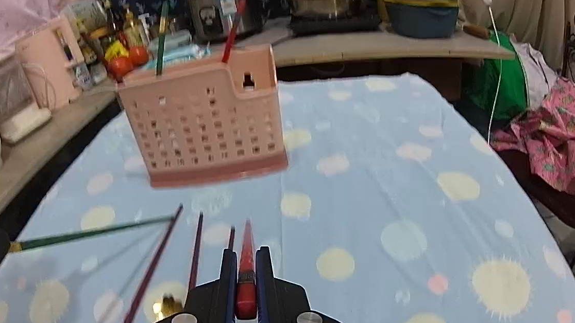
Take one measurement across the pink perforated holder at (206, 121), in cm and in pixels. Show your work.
Real size ≈ 18.1 cm
Edges: (133, 132), (279, 106)
Size in pixels = √((279 − 133)² + (132 − 106)²) = 148 px
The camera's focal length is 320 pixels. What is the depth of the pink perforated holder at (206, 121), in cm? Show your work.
Depth = focal length × real size ÷ size in pixels = 320 × 18.1 ÷ 148 = 39.1 cm
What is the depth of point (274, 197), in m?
0.361
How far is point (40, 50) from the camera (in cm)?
69.1
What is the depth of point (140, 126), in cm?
37.6
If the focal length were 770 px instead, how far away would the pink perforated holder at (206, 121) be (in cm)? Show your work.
Depth = focal length × real size ÷ size in pixels = 770 × 18.1 ÷ 148 = 94.2 cm
